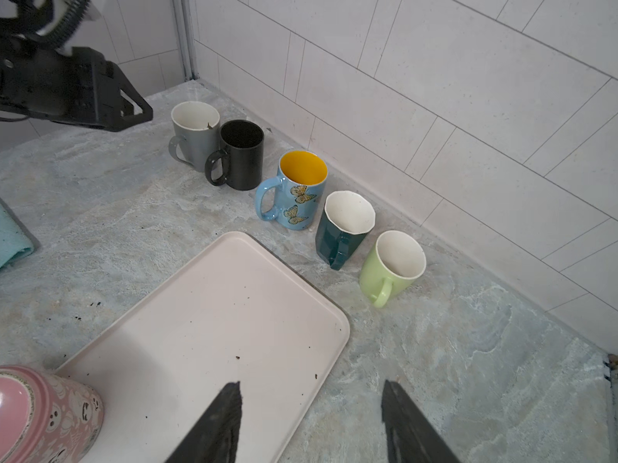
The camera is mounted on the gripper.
### is the spot at (494, 114) nearer to camera compared to the spot at (389, 426)
No.

### is the spot at (498, 412) nearer to camera compared to the spot at (615, 31)
No.

### is the spot at (124, 381) nearer to camera compared to the spot at (180, 22)
Yes.

### What's the distance to the spot at (318, 24) from the camera position? I need it in m. Tell me briefly.
The depth of the spot at (318, 24) is 0.519 meters.

### The spot at (615, 31) and the spot at (318, 24): distance? I need it in m. Tell me briefly.
The straight-line distance between the spot at (615, 31) and the spot at (318, 24) is 0.422 meters.

